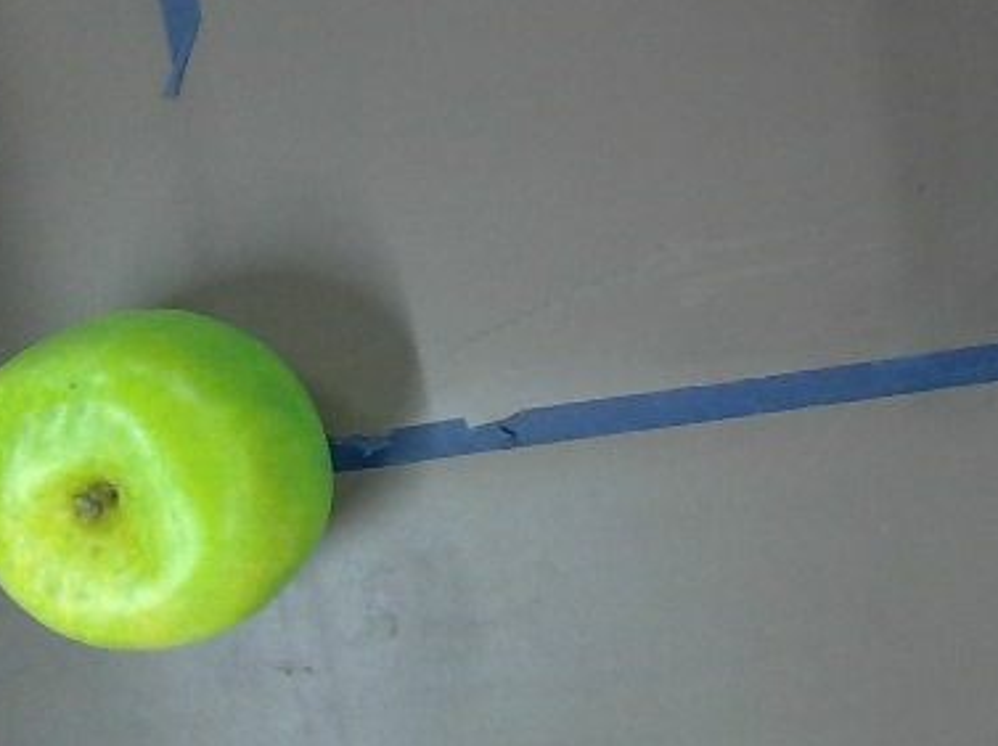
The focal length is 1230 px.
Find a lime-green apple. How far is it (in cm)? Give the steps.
Position in the image: (144, 456)
Endpoints: (90, 324), (204, 635)
Size in the image = √((204 - 90)² + (635 - 324)²) = 331 px
True size ≈ 7.5 cm
Distance = focal length · true size / size in the image = 1230 · 7.5 / 331 = 27.9 cm
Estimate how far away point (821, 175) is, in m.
0.314
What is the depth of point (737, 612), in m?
0.337
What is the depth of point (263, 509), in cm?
27.8
